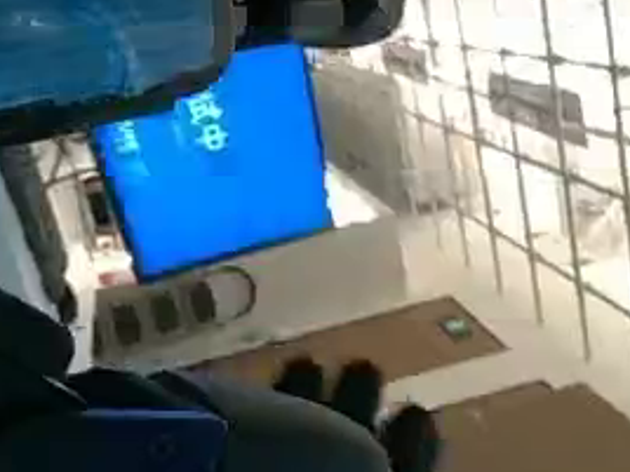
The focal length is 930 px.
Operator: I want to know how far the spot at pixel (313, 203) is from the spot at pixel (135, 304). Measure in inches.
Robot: 174.1
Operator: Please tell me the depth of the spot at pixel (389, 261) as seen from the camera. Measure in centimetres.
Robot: 578.5
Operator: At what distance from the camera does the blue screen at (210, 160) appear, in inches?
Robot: 57.4
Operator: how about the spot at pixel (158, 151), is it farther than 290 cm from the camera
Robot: Nope
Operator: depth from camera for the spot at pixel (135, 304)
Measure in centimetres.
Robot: 577.0
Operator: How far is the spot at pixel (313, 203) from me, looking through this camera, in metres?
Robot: 1.526
